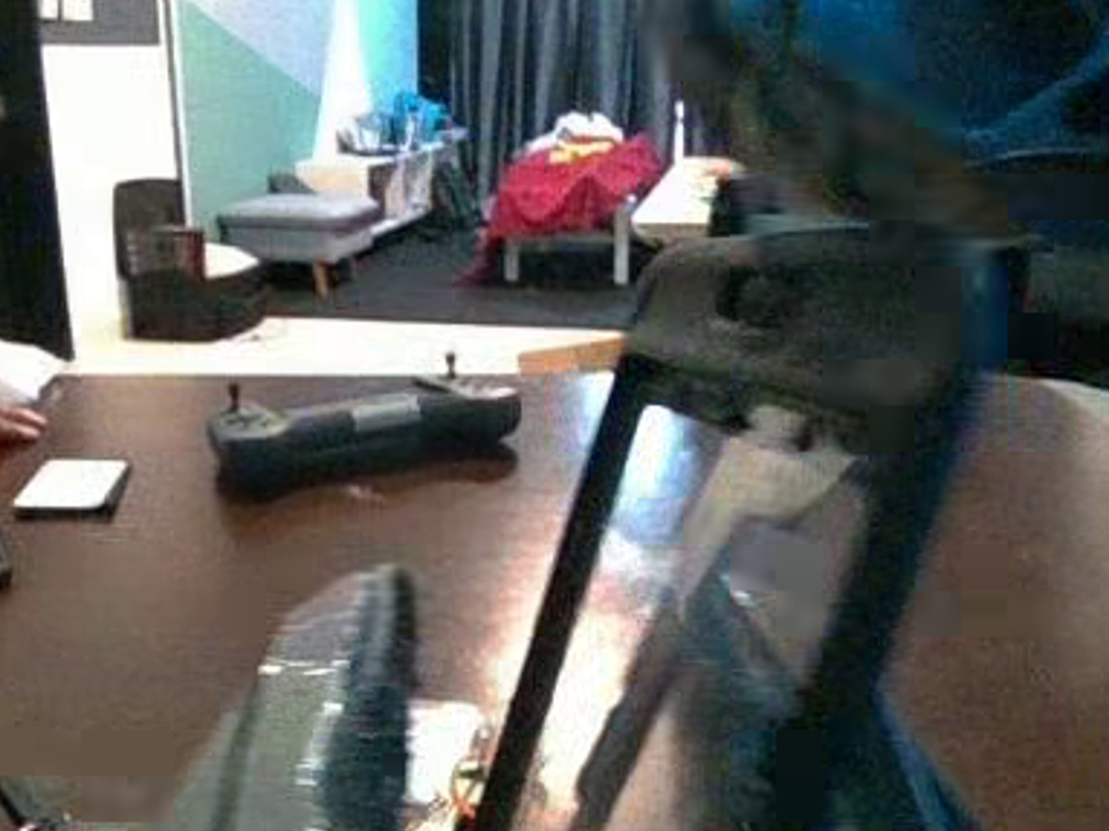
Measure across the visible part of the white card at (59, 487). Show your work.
Physical span ~ 5.7 cm
Edges: (24, 487), (120, 487)
Apparent span = 120 - 24 = 96 px
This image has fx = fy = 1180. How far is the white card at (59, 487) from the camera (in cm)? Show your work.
Distance from the camera = focal length * physical span / apparent span = 1180 * 5.7 / 96 = 70.1 cm
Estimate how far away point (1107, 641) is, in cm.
50.8
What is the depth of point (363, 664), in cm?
9.1
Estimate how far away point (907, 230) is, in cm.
7.5
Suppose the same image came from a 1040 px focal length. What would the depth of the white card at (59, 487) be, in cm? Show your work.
Distance from the camera = focal length * physical span / apparent span = 1040 * 5.7 / 96 = 61.8 cm
